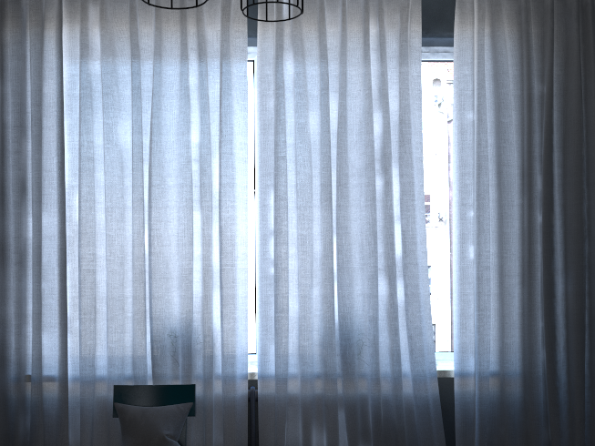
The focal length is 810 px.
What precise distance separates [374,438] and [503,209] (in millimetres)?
1332

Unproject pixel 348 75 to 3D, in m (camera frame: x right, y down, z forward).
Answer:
(0.26, -0.75, 4.19)

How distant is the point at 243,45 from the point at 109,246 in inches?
48.5

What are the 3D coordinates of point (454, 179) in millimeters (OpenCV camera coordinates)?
(807, -221, 4198)

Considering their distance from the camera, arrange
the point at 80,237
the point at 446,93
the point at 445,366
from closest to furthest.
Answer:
the point at 80,237, the point at 445,366, the point at 446,93

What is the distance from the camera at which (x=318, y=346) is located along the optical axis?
161 inches

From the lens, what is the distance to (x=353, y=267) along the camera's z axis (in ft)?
13.5

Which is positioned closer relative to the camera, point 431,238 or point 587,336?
point 587,336

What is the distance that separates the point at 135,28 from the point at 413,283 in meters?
1.90

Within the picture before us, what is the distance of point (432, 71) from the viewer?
4.65 metres

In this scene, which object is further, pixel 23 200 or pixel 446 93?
pixel 446 93

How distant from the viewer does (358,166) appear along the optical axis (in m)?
4.17

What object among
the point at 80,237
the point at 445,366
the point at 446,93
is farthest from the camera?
the point at 446,93

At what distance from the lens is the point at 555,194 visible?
418 cm

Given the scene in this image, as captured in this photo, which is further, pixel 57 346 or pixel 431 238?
pixel 431 238

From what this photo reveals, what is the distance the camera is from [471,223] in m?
4.17

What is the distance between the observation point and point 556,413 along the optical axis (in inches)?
161

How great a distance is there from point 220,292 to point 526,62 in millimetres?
1950

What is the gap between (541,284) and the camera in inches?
164

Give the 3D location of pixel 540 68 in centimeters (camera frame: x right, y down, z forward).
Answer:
(125, -79, 425)

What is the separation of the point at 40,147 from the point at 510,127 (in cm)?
239

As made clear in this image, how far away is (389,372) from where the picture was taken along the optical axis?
406 centimetres

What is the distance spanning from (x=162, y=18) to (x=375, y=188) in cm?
138
